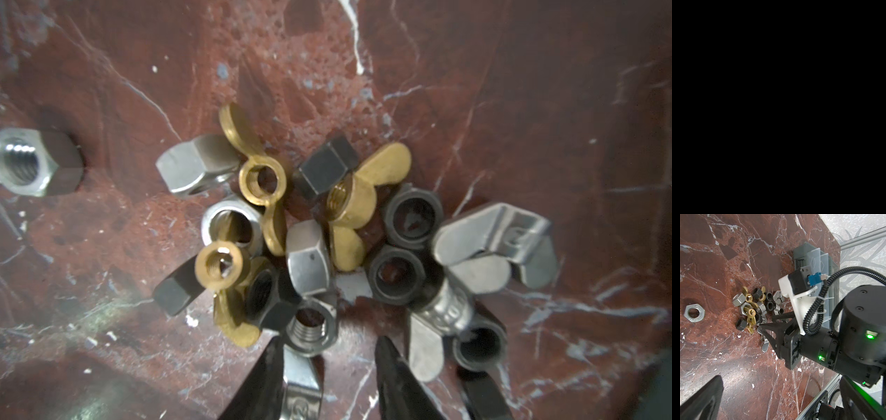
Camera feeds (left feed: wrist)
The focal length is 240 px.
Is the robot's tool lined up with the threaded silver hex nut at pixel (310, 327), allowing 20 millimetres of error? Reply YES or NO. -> YES
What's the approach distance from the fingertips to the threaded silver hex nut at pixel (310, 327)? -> 9 millimetres
